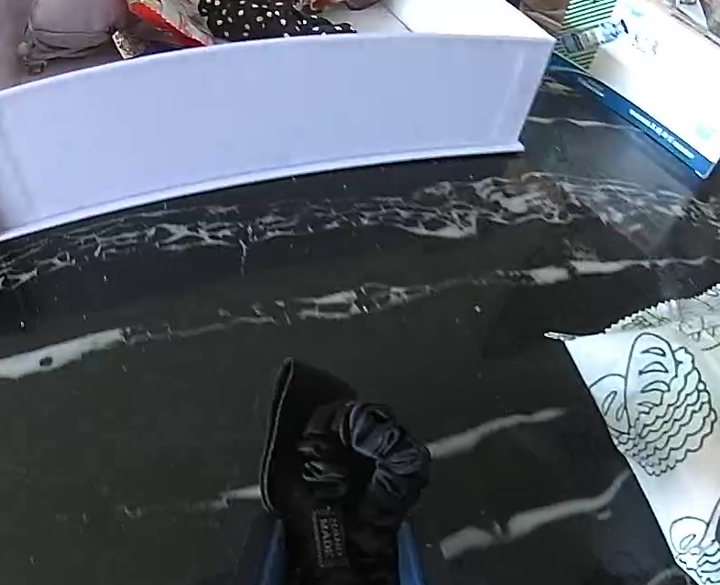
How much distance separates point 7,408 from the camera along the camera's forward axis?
0.14 metres

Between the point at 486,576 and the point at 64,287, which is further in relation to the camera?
the point at 64,287

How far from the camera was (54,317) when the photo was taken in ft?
0.53

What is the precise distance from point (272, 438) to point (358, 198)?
0.12 m

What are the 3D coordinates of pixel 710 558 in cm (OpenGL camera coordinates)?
(9.9, -6.9, -12.1)

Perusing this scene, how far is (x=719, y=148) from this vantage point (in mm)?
268

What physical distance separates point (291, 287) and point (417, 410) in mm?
57

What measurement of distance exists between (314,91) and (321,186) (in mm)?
40

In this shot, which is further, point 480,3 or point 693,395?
point 480,3

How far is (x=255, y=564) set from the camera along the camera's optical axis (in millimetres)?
97

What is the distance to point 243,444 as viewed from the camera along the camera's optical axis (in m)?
0.15

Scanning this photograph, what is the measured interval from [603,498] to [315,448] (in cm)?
9.4

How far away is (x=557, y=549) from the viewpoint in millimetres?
139

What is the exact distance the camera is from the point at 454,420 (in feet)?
0.53

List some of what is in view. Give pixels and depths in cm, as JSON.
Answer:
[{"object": "black scrunchie", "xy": [350, 484], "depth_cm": 11.8}, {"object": "white box", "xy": [249, 109], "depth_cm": 18.6}]

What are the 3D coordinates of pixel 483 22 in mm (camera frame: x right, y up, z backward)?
(59, 133, -247)

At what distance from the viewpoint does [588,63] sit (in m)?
0.30

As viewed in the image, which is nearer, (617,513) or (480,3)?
(617,513)
